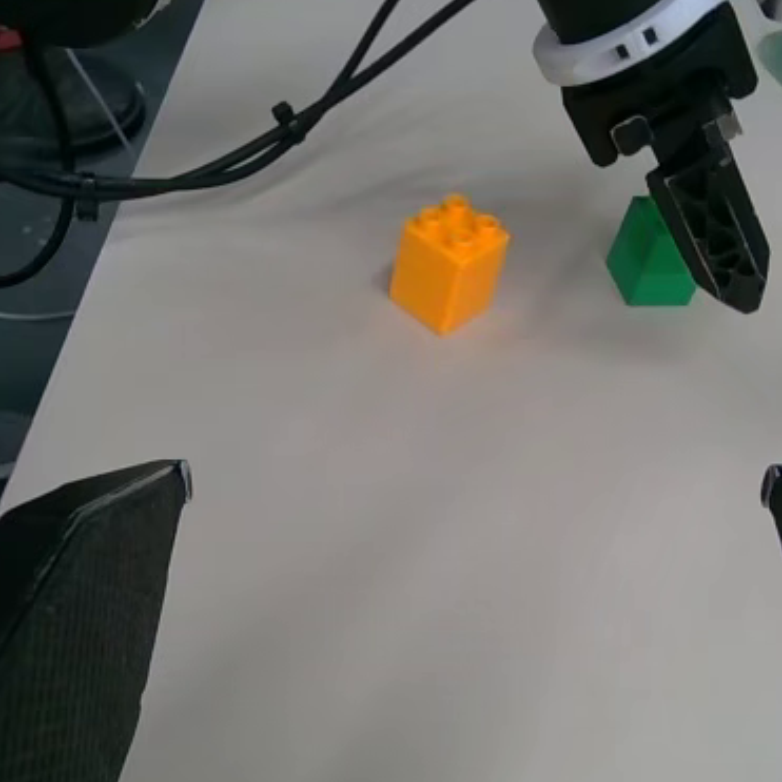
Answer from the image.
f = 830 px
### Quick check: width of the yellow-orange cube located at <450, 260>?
4.0 centimetres

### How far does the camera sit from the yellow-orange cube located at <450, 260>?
31.1 centimetres

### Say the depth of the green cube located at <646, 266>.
34.8 centimetres

